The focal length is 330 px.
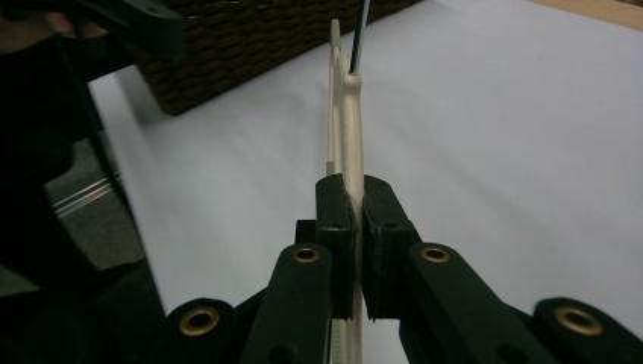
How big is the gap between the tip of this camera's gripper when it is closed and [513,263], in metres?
0.148

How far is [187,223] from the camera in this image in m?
0.262

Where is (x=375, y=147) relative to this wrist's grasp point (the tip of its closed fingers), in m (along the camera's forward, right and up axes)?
(0.170, 0.038, 0.036)

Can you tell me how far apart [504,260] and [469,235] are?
25 millimetres

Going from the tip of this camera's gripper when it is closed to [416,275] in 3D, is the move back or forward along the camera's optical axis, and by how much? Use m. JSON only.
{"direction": "back", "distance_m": 0.047}

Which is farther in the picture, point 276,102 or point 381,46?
point 381,46

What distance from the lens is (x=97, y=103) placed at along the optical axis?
0.406 meters

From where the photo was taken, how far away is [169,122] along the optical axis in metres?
0.355

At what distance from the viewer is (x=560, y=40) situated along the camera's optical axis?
0.338 meters

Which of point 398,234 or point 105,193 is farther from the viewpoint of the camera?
point 105,193

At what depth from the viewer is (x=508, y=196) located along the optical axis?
232 mm

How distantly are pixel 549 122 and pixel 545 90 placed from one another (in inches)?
1.70

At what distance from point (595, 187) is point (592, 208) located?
20 millimetres

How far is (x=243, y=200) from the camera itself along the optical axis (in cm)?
26.8

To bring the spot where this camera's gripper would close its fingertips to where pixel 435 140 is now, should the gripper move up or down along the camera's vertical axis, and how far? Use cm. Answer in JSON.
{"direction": "up", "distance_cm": 4.1}

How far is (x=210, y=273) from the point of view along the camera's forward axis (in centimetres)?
23.0

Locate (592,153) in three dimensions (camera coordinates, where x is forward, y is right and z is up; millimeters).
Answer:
(243, 202, 21)

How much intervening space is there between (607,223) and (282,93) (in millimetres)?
294

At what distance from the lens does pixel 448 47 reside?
362 millimetres

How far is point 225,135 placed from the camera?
0.324 m

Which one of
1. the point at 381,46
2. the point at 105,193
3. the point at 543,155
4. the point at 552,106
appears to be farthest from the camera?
the point at 105,193

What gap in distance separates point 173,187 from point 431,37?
0.323m

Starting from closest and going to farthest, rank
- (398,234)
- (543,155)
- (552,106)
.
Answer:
1. (398,234)
2. (543,155)
3. (552,106)

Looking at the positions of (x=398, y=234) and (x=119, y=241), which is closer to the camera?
(x=398, y=234)

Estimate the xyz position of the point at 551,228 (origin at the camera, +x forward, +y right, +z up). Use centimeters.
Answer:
(21.2, 14.9, -3.0)

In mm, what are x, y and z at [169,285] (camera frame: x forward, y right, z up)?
(229, -106, -73)

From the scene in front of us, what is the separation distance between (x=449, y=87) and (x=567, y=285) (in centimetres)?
20.1
